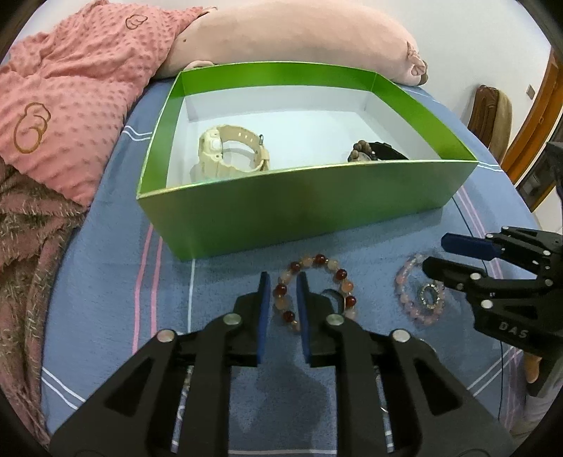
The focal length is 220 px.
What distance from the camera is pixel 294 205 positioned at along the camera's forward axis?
12.1 centimetres

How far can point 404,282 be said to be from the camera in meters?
0.15

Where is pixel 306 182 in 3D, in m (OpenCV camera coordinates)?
(0.013, -0.021, 0.107)

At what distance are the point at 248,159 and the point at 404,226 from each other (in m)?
0.16

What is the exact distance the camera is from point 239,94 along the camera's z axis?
23.2 cm

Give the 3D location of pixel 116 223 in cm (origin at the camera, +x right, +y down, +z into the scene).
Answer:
(-15.0, 0.0, 15.4)

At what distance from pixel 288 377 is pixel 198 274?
3.56 inches

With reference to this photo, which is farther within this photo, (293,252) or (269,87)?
(269,87)

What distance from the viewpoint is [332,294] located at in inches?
5.49

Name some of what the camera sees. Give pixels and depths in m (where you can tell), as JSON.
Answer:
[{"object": "green box", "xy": [289, 207], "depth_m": 0.122}, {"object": "cream watch", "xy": [229, 150], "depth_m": 0.211}, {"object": "dark bead bracelet", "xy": [372, 150]}, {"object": "brown throw", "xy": [27, 229]}, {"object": "red-and-peach bead bracelet", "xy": [318, 262]}, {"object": "pink dotted blanket", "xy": [70, 88]}]

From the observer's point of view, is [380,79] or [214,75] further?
[380,79]

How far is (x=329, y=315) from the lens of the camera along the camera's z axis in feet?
0.26

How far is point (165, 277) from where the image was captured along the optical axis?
13.5 cm

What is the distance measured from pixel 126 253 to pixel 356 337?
169 mm

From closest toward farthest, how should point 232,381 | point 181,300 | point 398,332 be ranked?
1. point 398,332
2. point 232,381
3. point 181,300

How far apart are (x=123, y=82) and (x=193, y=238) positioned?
34.2 cm

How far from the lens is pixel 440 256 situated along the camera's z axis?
0.16 m

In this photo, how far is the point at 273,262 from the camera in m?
0.15
